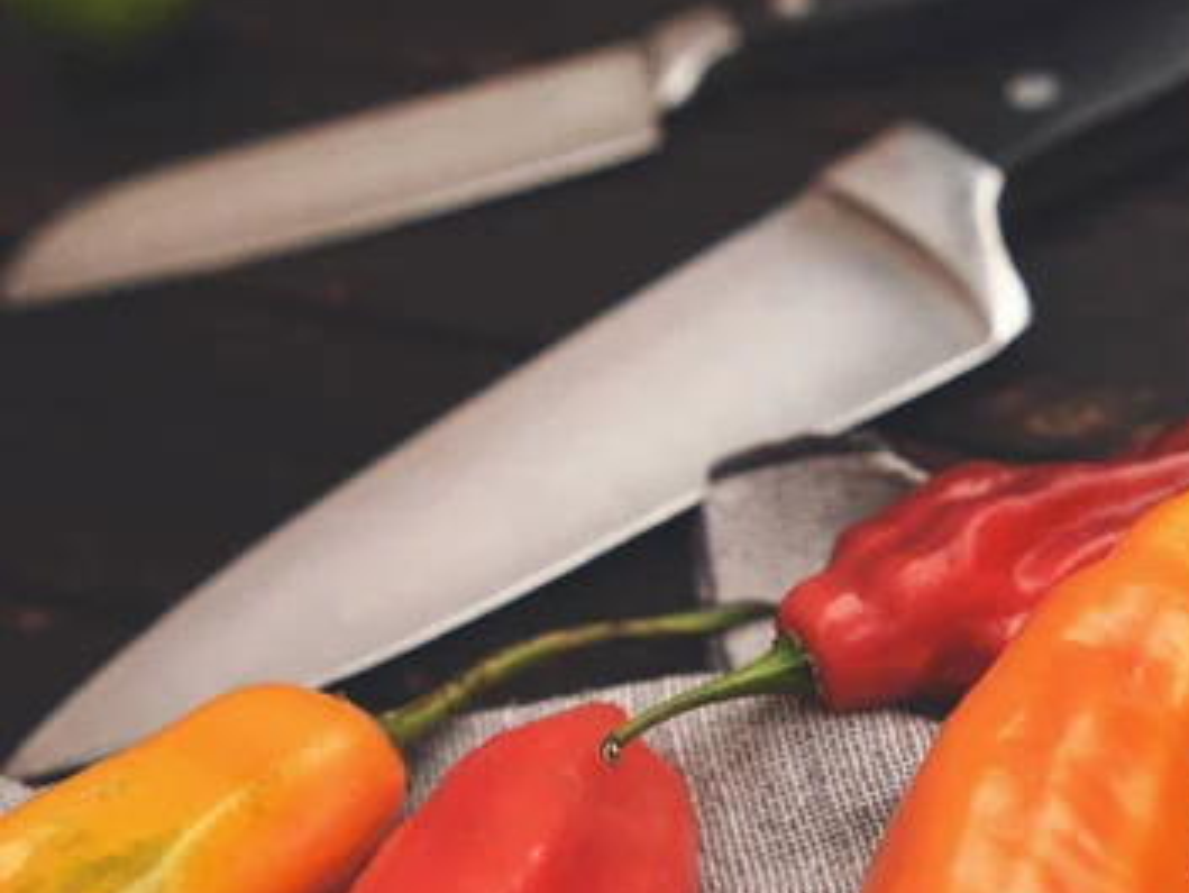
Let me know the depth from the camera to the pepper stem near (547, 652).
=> About 43.5 centimetres
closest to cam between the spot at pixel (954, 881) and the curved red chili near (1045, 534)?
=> The spot at pixel (954, 881)
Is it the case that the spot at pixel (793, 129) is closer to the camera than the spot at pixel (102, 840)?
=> No
